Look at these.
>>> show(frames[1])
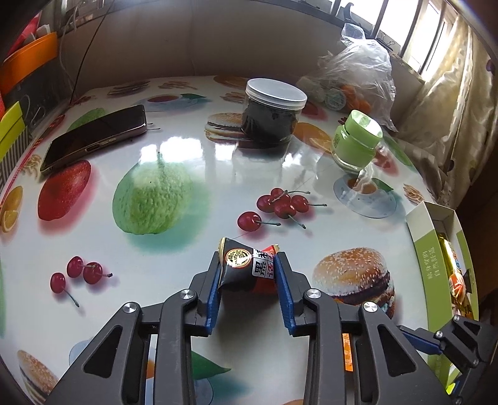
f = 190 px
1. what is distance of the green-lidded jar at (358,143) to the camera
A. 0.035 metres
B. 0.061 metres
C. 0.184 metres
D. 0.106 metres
C
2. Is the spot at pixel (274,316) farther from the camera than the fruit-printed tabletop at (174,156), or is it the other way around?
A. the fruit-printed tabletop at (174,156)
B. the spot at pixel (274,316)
A
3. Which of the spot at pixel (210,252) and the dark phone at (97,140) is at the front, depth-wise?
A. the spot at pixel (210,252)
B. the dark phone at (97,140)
A
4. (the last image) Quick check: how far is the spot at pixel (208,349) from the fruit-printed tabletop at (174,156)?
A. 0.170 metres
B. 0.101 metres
A
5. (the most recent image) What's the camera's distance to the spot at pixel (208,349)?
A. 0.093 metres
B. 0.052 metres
A
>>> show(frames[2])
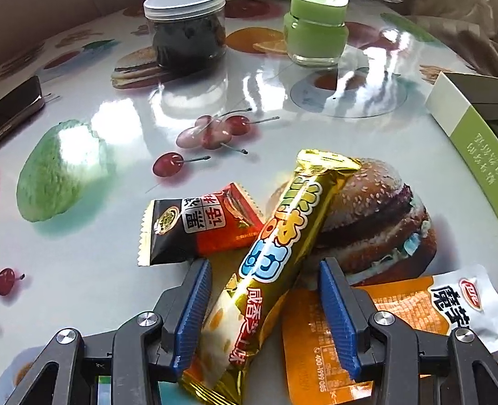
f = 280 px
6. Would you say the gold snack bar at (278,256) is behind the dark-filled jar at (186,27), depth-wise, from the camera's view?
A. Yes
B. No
B
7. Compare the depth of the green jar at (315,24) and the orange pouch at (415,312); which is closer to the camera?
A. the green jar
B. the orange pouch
B
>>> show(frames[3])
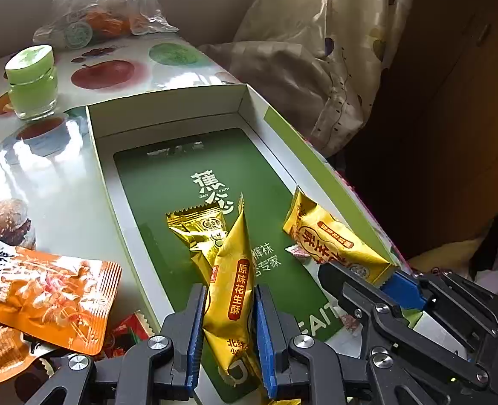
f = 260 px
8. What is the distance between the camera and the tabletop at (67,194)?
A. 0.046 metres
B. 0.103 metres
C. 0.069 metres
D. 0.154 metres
D
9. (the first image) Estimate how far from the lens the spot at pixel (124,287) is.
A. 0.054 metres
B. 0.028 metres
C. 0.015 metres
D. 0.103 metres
D
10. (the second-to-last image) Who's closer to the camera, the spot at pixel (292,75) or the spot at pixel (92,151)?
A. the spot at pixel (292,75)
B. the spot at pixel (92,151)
B
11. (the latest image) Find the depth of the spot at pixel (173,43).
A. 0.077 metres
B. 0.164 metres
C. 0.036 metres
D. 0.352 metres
D
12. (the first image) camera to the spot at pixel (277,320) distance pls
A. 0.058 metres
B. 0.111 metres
B
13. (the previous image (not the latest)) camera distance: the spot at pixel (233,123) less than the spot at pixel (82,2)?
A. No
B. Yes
B
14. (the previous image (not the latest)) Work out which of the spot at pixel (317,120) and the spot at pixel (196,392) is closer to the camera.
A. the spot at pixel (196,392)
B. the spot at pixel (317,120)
A
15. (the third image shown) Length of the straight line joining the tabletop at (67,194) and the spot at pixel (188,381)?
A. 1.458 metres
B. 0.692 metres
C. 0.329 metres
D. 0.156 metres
D
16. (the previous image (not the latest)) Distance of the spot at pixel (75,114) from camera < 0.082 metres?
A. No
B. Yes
A
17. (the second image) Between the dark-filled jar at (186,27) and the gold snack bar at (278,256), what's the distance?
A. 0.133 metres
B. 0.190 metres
B
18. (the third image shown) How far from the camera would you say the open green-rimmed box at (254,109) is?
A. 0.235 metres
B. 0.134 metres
A
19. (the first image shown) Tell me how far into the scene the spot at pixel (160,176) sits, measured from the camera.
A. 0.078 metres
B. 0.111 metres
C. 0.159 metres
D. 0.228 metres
C
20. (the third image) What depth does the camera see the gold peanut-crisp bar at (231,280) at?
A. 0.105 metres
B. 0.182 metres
A
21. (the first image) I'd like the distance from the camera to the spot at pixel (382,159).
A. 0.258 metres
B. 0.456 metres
A
